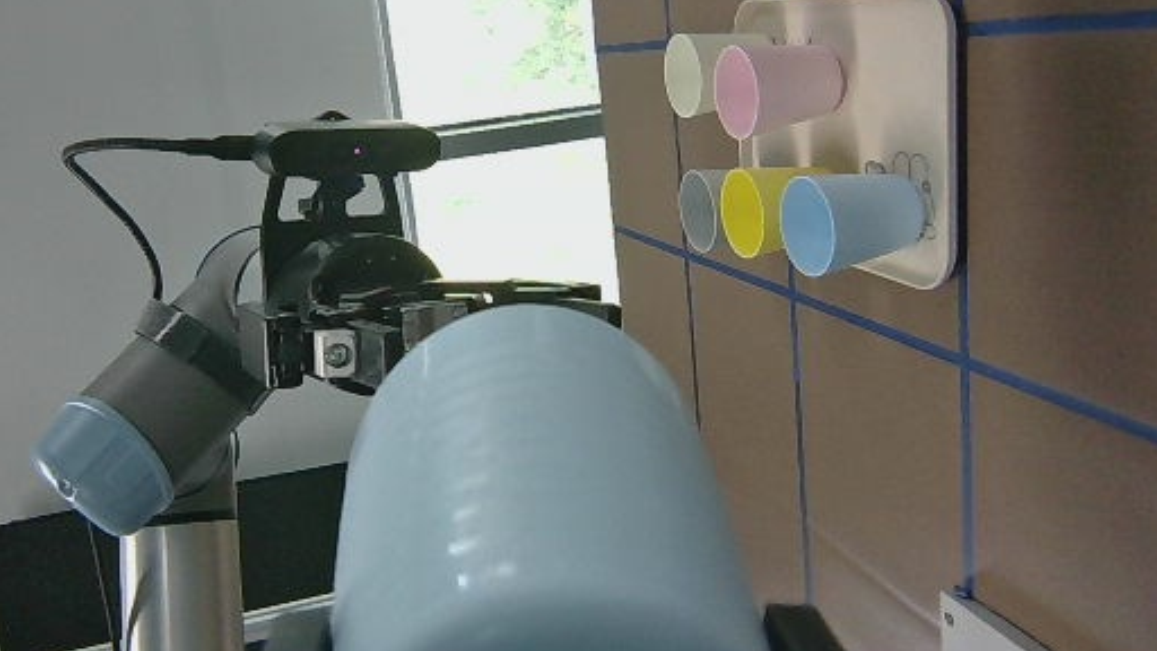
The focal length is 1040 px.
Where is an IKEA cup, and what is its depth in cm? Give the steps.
Location: (751, 193)
Endpoints: (773, 168), (773, 249)
Size in pixels = 249 - 168 = 81 px
Physical size ≈ 6.8 cm
Distance from the camera = focal length · physical size / size in pixels = 1040 · 6.8 / 81 = 87.3 cm
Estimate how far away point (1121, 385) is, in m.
0.62
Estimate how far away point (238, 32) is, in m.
2.39
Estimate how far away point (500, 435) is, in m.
0.14
